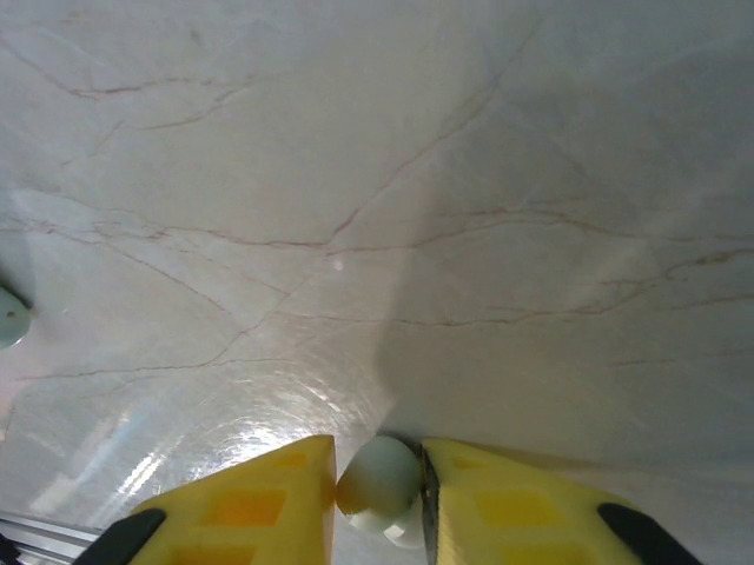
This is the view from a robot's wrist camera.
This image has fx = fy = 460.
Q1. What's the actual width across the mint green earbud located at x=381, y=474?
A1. 0.6 in

